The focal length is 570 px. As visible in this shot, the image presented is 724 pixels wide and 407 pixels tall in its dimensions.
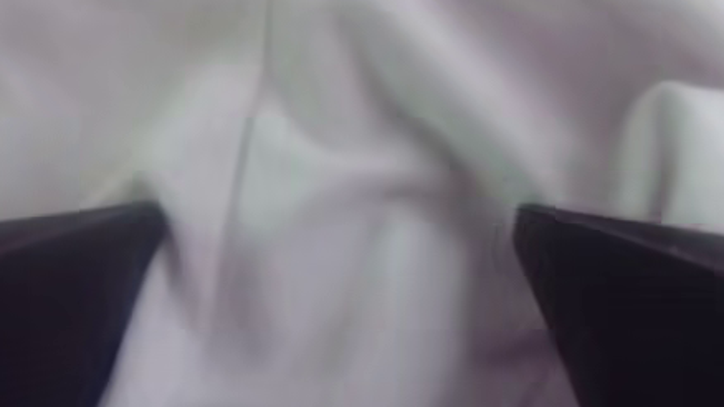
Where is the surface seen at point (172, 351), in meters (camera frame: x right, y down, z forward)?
(-0.037, 0.031, 0.107)

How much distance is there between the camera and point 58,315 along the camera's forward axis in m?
0.072

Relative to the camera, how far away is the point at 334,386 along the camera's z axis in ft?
0.356

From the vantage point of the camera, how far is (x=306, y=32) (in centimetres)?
11.1

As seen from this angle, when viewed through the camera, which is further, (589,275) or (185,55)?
(185,55)

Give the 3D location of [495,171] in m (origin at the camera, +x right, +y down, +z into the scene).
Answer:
(0.026, -0.006, 0.109)

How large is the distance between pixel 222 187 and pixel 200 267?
0.053ft

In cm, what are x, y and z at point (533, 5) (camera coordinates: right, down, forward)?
(3.6, -4.0, 11.0)

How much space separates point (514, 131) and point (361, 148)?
0.100 ft

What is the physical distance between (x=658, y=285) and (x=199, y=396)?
86 mm

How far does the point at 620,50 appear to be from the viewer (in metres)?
0.108

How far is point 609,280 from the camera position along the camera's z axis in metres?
0.077

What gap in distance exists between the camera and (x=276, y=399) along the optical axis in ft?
0.356

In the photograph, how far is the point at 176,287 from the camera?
0.106 m

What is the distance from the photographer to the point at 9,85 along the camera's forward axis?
0.109m

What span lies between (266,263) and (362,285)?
0.061 ft

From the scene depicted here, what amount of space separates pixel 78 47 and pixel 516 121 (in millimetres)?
94

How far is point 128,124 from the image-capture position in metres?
0.110

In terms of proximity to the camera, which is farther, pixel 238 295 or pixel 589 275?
pixel 238 295

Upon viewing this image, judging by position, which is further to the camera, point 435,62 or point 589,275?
point 435,62
